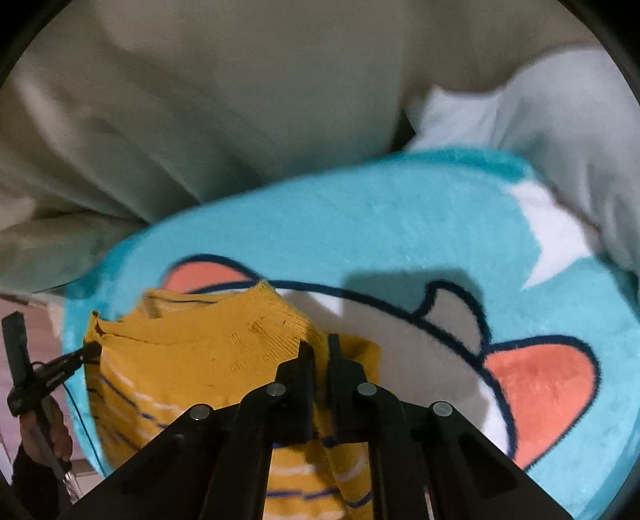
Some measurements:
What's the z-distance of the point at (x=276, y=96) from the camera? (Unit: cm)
13.8 cm.
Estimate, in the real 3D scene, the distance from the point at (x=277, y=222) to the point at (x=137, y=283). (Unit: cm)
20.1 cm.
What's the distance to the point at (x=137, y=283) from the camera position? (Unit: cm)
24.5 cm.
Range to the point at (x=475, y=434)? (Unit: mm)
50 mm.
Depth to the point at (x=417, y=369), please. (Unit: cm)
13.7 cm.
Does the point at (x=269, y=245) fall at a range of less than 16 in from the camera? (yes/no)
Yes.
